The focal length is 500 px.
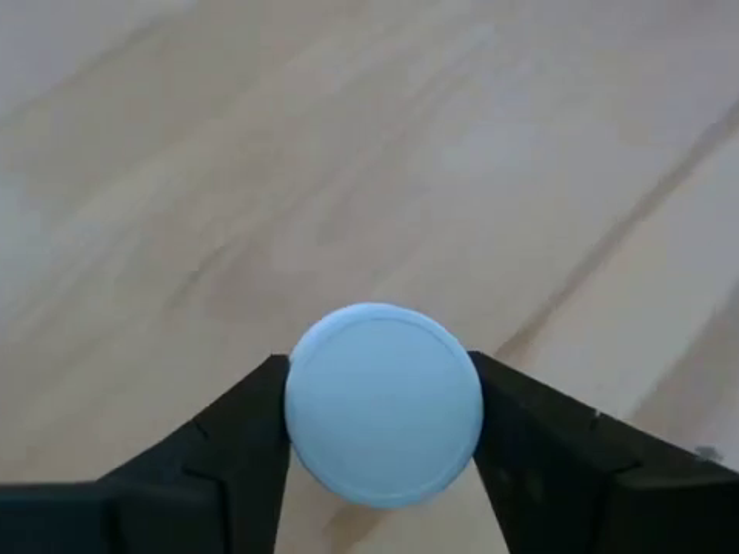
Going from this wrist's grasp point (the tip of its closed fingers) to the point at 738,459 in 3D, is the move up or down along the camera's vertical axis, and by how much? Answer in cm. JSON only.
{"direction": "down", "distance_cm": 4.5}

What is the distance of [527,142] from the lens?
0.21 metres

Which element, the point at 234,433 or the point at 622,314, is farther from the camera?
the point at 622,314

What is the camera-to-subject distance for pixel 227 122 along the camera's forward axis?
19.3 cm

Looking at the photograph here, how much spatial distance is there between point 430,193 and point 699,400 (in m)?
0.12

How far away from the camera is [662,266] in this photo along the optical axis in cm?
20.4

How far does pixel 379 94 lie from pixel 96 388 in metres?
0.15

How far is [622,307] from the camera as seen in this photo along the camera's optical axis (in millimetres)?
198

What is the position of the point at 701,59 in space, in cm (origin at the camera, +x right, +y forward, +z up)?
(14.6, 23.3, 9.6)

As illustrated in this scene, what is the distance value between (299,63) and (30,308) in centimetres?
14.0

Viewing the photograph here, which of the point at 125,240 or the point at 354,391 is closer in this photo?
the point at 354,391

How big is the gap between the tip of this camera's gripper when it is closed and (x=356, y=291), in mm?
76

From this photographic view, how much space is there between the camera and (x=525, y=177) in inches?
8.10

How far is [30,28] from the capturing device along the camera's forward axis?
0.19 meters

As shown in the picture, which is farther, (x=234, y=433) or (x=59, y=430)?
(x=59, y=430)

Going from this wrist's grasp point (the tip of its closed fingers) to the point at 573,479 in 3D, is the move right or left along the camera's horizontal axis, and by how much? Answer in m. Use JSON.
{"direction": "right", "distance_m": 0.026}

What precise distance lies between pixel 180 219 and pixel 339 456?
0.12m

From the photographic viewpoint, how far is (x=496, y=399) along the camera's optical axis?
0.09 m

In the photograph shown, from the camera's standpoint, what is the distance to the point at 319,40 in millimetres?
208

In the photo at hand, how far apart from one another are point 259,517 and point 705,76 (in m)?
0.26

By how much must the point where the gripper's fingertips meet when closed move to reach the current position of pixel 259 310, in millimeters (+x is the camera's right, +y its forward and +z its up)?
(-40, 67, 8)

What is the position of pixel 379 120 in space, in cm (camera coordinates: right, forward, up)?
(0.3, 20.3, 6.3)

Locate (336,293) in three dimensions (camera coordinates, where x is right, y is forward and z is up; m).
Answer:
(-0.013, 0.182, -0.006)

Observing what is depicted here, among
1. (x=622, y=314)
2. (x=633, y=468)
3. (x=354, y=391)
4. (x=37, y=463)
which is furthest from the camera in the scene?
(x=622, y=314)

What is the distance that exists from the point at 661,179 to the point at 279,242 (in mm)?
158

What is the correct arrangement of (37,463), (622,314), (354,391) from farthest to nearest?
(622,314)
(37,463)
(354,391)

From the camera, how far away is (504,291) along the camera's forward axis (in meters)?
0.19
